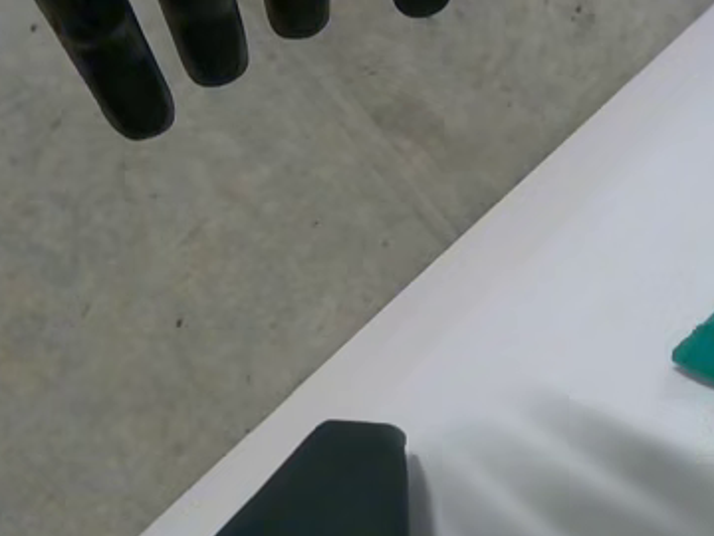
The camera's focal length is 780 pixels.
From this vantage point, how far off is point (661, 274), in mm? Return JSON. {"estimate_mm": 330}
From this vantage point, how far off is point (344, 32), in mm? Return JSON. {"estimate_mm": 620}
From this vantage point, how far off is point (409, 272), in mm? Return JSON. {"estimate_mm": 643}
